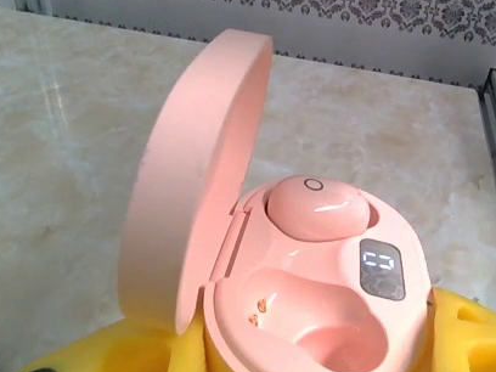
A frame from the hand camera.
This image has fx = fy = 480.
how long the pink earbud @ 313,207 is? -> around 2.1 cm
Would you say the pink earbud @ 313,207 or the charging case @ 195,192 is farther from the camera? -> the pink earbud
